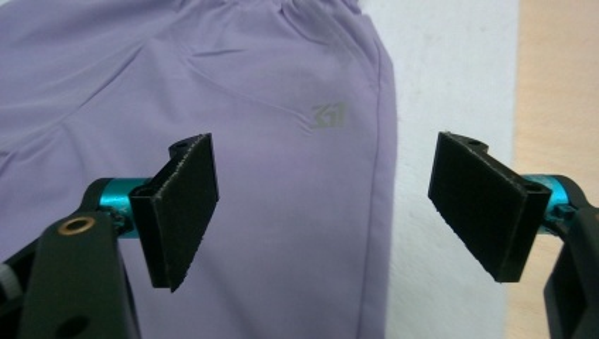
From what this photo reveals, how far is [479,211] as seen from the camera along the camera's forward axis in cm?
8.5

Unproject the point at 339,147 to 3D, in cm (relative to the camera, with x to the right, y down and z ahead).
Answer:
(2.4, -1.2, 17.9)

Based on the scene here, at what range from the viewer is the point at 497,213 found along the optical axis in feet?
0.256

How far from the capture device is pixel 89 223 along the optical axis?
67 mm

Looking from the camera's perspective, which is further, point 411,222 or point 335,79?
point 335,79

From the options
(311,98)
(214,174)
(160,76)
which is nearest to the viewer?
(214,174)

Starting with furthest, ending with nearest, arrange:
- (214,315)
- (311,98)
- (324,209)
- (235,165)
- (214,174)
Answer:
(311,98)
(235,165)
(324,209)
(214,315)
(214,174)

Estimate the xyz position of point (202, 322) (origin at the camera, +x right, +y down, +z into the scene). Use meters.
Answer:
(-0.041, 0.065, 0.129)

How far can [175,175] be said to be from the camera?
80 mm

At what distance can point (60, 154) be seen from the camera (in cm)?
19.3

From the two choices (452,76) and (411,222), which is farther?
(452,76)

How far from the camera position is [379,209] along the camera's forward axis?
0.154 m

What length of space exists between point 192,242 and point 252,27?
9.10 inches

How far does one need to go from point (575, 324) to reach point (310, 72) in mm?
196

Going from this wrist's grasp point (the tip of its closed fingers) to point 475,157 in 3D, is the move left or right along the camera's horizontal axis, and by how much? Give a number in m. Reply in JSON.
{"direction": "right", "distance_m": 0.041}

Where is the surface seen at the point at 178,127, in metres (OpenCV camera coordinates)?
(-0.078, -0.027, 0.200)

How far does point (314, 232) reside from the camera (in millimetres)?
150

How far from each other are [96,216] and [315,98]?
15.9 cm

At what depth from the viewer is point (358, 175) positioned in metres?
0.167

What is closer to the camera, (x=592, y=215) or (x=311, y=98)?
(x=592, y=215)

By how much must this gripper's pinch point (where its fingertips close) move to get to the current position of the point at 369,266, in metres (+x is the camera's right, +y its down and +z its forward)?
(0.023, 0.037, 0.026)

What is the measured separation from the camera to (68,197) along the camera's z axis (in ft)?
0.567

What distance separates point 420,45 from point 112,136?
0.751ft

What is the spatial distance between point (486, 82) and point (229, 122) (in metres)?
0.173

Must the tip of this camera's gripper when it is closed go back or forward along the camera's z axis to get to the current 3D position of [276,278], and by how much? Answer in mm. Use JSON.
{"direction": "forward", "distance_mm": 26}

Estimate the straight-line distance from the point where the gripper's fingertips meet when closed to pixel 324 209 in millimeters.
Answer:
47

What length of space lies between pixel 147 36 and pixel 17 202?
17.0 cm
